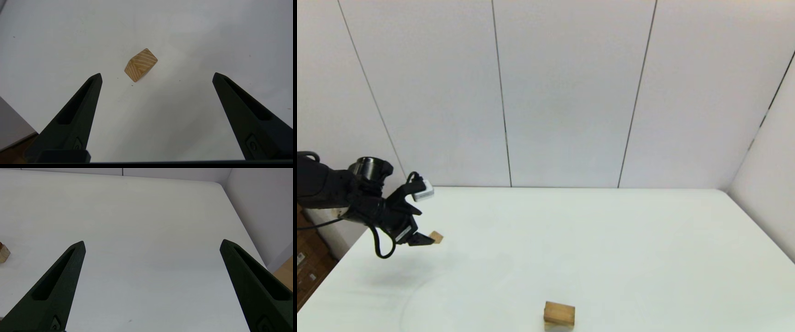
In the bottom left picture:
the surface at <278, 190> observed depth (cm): 41.9
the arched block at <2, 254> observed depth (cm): 33.1
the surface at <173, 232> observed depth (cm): 44.4
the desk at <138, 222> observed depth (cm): 46.4
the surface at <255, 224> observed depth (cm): 48.3
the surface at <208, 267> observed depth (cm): 36.9
